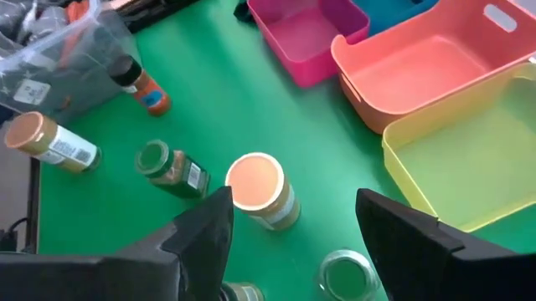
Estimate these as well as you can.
1. Dragging the mouse pointer from the tan-topped jar at 36,136 to the green-lidded jar at 173,172 in this image, which way would it move, left or right?
Right
2. Measuring the green-lidded jar at 173,172's sideways offset from the gripper along the camera's left-to-right axis, is it positive or negative?
Negative
